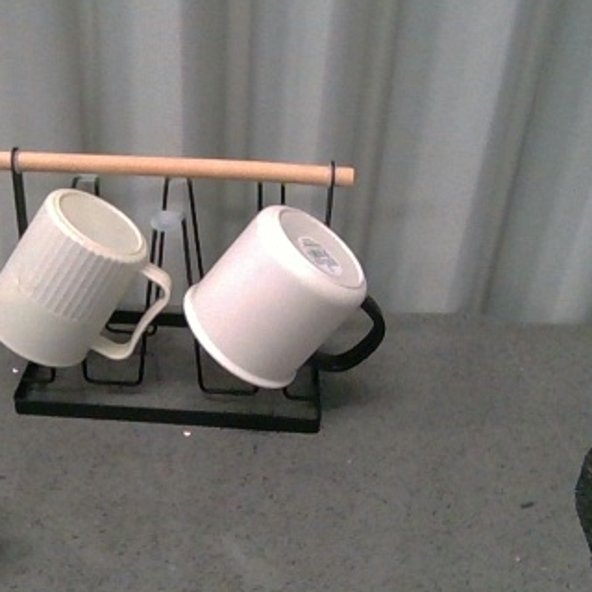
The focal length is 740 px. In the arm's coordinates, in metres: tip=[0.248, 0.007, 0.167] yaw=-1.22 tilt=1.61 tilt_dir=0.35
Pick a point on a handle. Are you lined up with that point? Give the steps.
Handle: pixel (113, 348)
Spot straight below the gripper: below the picture
Gap right in the picture: about -0.073 m
Gap up in the picture: about 0.371 m
Picture right, in the arm's axes = (cos(yaw), sin(yaw)) = (cos(-1.22), sin(-1.22)) = (0.344, -0.939)
Picture up, in the arm's axes = (-sin(yaw), cos(yaw)) = (0.939, 0.344)
Move = gap right * picture right + gap up * picture up = -0.073 * (0.344, -0.939) + 0.371 * (0.939, 0.344) = (0.323, 0.196) m
New position = tip + move = (0.248, 0.007) + (0.323, 0.196) = (0.571, 0.203) m
Distance to move = sqrt(0.323^2 + 0.196^2) = 0.378 m
Lined up (within 0.02 m)? 0.378 >= 0.02, so no
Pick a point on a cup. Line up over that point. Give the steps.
Cup: pixel (73, 265)
Spot straight below the gripper: below the picture
Gap right in the picture: about -0.089 m
Gap up in the picture: about 0.340 m
Picture right, in the arm's axes = (cos(yaw), sin(yaw)) = (cos(-1.22), sin(-1.22)) = (0.344, -0.939)
Picture up, in the arm's axes = (-sin(yaw), cos(yaw)) = (0.939, 0.344)
Move = gap right * picture right + gap up * picture up = -0.089 * (0.344, -0.939) + 0.340 * (0.939, 0.344) = (0.289, 0.201) m
New position = tip + move = (0.248, 0.007) + (0.289, 0.201) = (0.537, 0.208) m
Distance to move = sqrt(0.289^2 + 0.201^2) = 0.352 m
Lined up before moving (within 0.02 m)? 0.352 >= 0.02, so no
